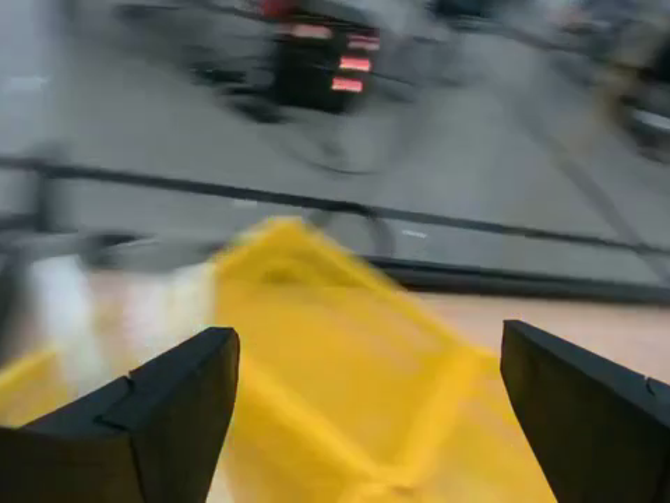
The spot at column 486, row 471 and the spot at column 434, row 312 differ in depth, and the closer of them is the spot at column 486, row 471.
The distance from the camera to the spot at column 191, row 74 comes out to 2.29m.
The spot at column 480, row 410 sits 0.31m from the camera.
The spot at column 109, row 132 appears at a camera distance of 1.77m.
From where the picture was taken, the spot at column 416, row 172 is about 2.31m away.
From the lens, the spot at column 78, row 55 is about 2.08m away.
